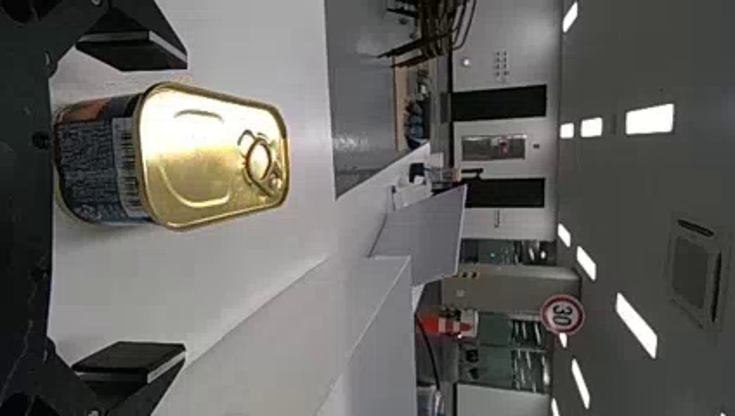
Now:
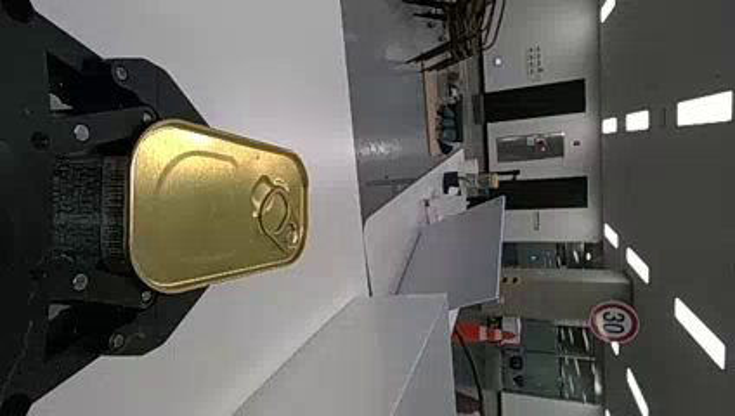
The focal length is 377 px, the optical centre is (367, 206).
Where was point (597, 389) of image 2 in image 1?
[545, 379]
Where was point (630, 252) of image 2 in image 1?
[580, 250]
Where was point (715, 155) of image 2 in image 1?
[656, 162]
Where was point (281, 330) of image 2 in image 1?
[264, 274]
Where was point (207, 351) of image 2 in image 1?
[202, 279]
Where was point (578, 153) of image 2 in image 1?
[537, 155]
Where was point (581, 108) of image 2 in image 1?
[542, 112]
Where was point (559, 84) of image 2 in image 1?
[522, 88]
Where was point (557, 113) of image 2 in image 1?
[519, 116]
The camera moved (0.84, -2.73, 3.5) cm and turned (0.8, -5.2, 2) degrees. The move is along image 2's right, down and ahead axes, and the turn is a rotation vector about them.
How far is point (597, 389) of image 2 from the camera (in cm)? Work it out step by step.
In image 1: (545, 379)
Lens distortion: small
Corrected for the turn = (545, 379) rotated by (-0.8, 5.2, -2) degrees = (597, 387)
Disparity in y = 387 − 389 = -2 px, too small to triangulate
Estimated depth ≈ 913.3 cm
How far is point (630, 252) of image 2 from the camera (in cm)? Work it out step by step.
In image 1: (580, 250)
Lens distortion: small
Corrected for the turn = (580, 250) rotated by (-0.8, 5.2, -2) degrees = (630, 250)
Disparity in y = 250 − 252 = -2 px, too small to triangulate
Estimated depth ≈ 679.0 cm
